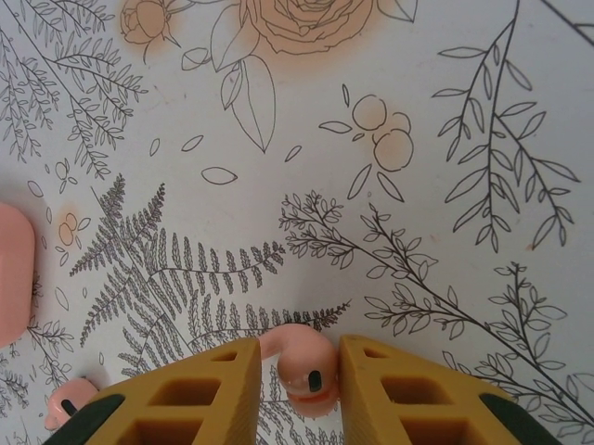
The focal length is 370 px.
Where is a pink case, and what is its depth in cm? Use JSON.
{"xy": [17, 235], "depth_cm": 13.9}
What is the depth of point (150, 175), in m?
0.118
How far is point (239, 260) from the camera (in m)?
0.106
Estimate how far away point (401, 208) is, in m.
0.085
